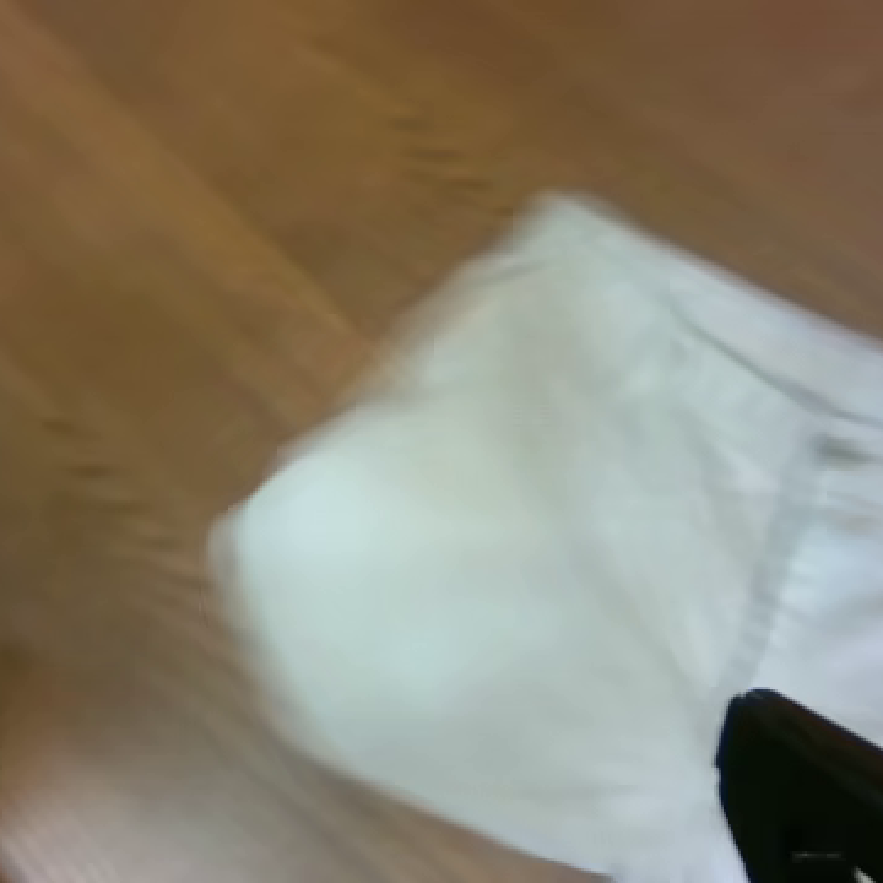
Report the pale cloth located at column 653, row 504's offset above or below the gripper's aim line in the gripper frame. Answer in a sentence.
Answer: The up/down offset of the pale cloth located at column 653, row 504 from the tool axis, in the end effector's frame, is 13.8 cm down.
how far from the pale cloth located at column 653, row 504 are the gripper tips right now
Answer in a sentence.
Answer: The gap between the jaw tips and the pale cloth located at column 653, row 504 is about 37.0 cm.
